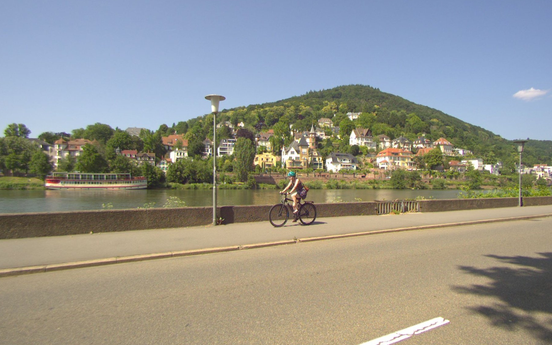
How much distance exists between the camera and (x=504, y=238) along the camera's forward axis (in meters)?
7.84

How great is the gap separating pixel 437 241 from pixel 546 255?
2.10 meters

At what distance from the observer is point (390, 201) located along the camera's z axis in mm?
14020

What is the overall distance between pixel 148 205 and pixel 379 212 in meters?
9.69

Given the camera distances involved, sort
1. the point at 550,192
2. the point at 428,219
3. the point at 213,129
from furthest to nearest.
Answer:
the point at 550,192
the point at 428,219
the point at 213,129

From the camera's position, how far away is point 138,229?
844cm

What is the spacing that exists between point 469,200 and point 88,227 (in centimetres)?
1848

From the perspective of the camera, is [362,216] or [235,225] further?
[362,216]

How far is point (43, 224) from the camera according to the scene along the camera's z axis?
296 inches

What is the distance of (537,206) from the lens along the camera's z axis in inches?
696

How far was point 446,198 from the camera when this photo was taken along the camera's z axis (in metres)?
16.1

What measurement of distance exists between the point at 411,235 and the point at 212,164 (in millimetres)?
6244

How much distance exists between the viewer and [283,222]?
972cm

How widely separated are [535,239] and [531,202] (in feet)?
57.1

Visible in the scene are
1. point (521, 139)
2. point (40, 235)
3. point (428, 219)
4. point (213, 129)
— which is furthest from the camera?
point (521, 139)

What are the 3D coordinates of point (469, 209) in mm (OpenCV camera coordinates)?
(10230, 1873, 15794)

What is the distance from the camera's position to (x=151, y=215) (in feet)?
28.8

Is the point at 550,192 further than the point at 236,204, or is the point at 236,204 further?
the point at 550,192

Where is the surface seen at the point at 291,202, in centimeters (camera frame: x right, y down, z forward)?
(50, 92, 974)

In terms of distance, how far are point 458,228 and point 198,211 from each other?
847 centimetres

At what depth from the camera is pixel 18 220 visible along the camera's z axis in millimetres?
7258

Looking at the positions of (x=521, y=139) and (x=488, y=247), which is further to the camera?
(x=521, y=139)

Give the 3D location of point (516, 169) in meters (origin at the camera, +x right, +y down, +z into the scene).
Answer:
(16.04, -0.20, 19.88)
